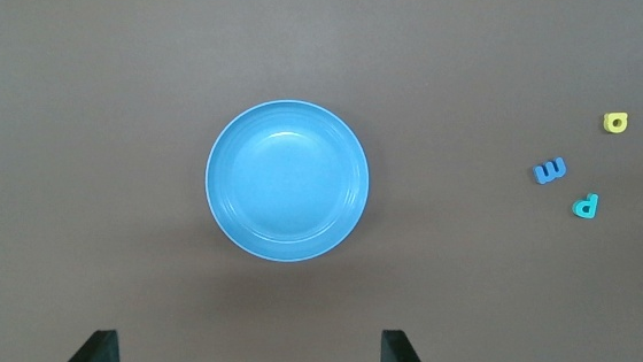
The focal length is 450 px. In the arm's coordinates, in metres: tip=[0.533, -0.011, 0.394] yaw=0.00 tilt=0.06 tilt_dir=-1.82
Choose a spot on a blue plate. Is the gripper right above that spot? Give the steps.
Blue plate: pixel (287, 166)
Going straight down, the gripper lands at: (275, 175)
Gap right in the image ≈ 0.015 m
Gap up in the image ≈ 0.011 m
Image right, in the arm's axes = (cos(yaw), sin(yaw)) = (cos(0.00), sin(0.00)) = (1.000, 0.000)
Image up, in the arm's axes = (-sin(yaw), cos(yaw)) = (0.000, 1.000)
Move = gap right × image right + gap up × image up = 0.015 × (1.000, 0.000) + 0.011 × (0.000, 1.000) = (0.015, 0.011) m
New position = tip + move = (0.533, -0.011) + (0.015, 0.011) = (0.548, 0.000) m
Length of the move = √(0.015² + 0.011²) = 0.019 m
Lined up (within 0.02 m)? 0.019 < 0.02, so yes
